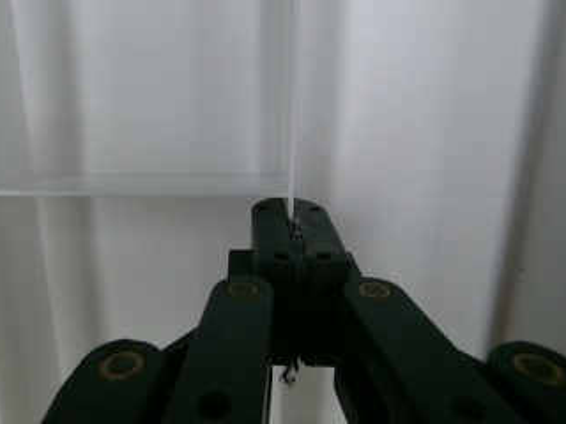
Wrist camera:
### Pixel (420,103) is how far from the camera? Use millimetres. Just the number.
175

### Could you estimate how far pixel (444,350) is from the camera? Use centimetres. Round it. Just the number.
6

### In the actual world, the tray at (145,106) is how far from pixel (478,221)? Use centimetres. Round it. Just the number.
16

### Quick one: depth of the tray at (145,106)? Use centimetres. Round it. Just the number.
17

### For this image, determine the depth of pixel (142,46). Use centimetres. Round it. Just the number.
16

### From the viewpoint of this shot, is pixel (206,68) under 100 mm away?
no

